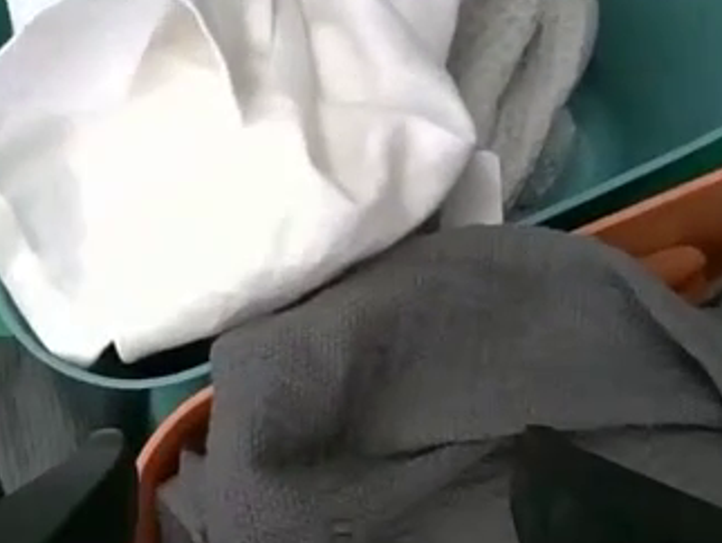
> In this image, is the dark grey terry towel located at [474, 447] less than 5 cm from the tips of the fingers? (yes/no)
No.
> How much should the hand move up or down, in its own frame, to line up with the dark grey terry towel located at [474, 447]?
3.7 cm down.
